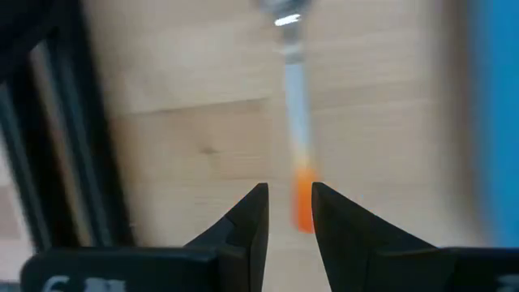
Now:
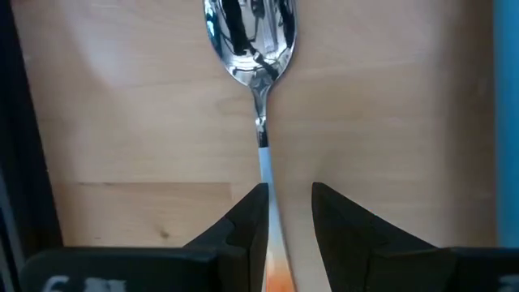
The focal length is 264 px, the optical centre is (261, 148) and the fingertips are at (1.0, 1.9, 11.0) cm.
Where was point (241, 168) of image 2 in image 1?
[278, 84]
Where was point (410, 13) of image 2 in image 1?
out of view
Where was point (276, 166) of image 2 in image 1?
[305, 80]
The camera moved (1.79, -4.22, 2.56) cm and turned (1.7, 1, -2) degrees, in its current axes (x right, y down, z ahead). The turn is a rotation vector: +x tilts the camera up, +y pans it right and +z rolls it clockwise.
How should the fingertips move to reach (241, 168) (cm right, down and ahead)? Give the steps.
Match in image 1: (278, 84)
Lens distortion: small
With the camera's turn undone = (278, 84) rotated by (-1.7, -1, 2) degrees = (275, 93)
Parallax in y = 93 - 168 = -75 px
Pixels from centre = 93 - 148 = -55 px
Depth = (focal length × move down - pixels from centre × move ahead) / parallax = (264 × (-4.22) - (-55) × 2.56) / (-75) = (-1114.08 - (-140.8)) / (-75) = -973.28 / (-75) = 13.0 cm
Right of the camera = (x - centre x) × depth / focal length = (241 - 261) × 13.0 / 264 = -1.0 cm
Down from the camera = (y - centre y) × depth / focal length = (168 - 148) × 13.0 / 264 = 1.0 cm
Offset = (right, down, depth) - fingertips = (-1.0, 1.0, 13.0) - (1.0, 1.9, 11.0) = (-2.0, -0.9, 2.0) cm
Between the fingers? no
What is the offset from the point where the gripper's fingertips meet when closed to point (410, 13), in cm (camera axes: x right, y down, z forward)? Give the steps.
Match in image 1: out of view, so can't triangulate
Depth ≈ 10.0 cm
Right of the camera = (x - centre x) × depth / focal length = (410 - 261) × 10.0 / 264 = 5.6 cm
Down from the camera = (y - centre y) × depth / focal length = (13 - 148) × 10.0 / 264 = -5.1 cm
Offset = (right, down, depth) - fingertips = (5.6, -5.1, 10.0) - (1.0, 1.9, 11.0) = (4.6, -7.0, -1.0) cm
Between the fingers? no
